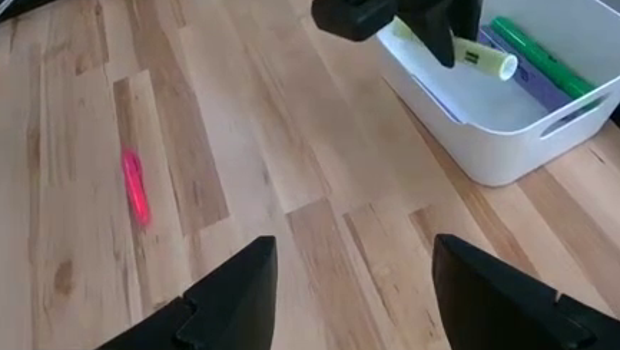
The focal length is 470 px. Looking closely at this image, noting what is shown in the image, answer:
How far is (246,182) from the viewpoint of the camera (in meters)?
0.41

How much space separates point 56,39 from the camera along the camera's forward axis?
59.6cm

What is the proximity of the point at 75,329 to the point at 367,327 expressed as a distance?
0.23 m

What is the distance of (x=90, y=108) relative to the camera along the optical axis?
1.673 feet

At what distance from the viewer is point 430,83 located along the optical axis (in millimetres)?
425

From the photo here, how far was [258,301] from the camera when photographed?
0.275 ft

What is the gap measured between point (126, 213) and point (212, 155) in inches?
3.66

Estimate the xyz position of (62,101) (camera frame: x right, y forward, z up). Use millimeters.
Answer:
(-282, 526, 84)

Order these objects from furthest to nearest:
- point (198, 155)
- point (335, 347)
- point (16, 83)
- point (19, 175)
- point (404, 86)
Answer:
point (16, 83) → point (19, 175) → point (198, 155) → point (404, 86) → point (335, 347)

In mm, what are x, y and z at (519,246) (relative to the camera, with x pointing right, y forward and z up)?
(151, 331, -51)

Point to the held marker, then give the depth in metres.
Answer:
(487, 59), 0.330 metres

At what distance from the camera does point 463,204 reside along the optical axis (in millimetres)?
358

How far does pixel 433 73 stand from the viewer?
432 millimetres

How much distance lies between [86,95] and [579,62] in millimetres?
496

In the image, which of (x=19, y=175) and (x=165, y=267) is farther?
(x=19, y=175)

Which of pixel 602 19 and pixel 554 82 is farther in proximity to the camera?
pixel 554 82

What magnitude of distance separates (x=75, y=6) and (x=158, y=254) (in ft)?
1.40

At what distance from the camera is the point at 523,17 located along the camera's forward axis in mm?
406
